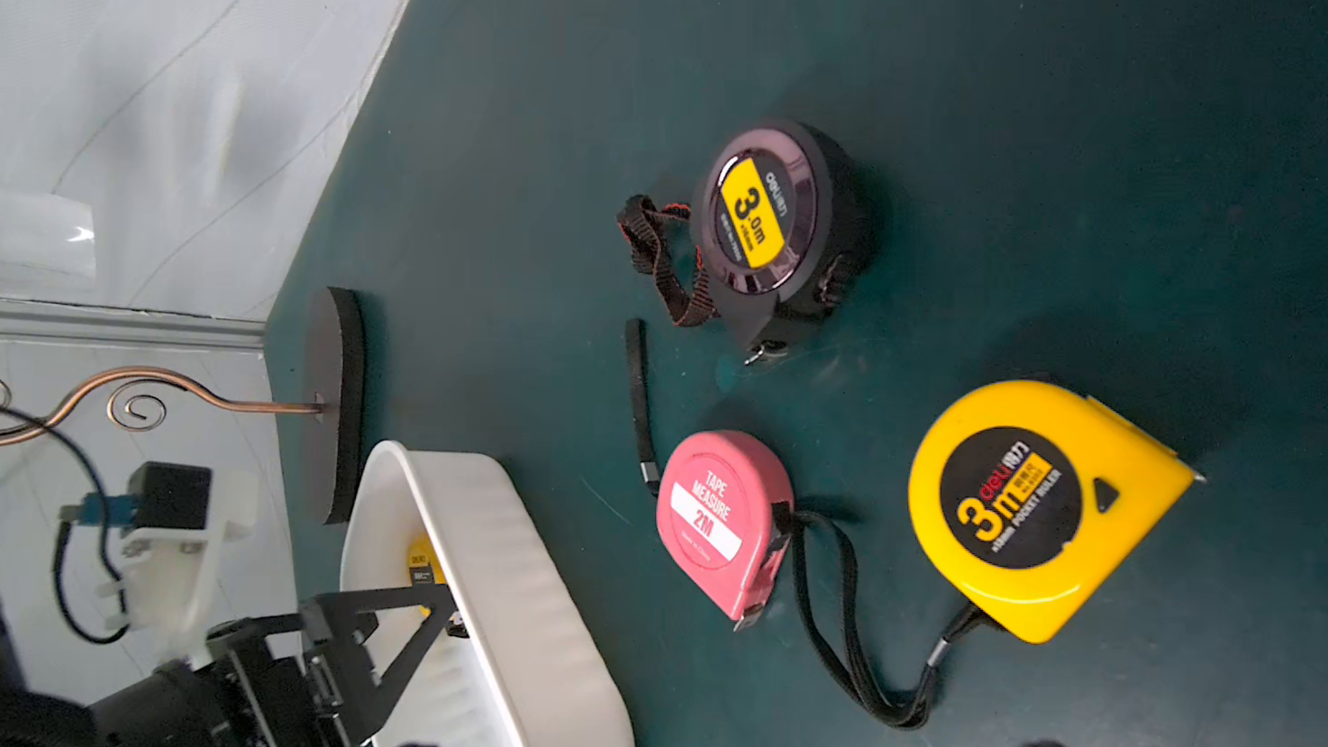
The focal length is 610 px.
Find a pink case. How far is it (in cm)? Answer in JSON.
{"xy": [723, 486], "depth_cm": 23.5}
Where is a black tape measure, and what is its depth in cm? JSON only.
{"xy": [782, 215], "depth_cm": 19.4}
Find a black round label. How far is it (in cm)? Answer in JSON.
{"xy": [1011, 486], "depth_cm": 15.3}
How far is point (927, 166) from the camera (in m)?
0.199
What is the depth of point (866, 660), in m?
0.211
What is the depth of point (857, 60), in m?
0.216
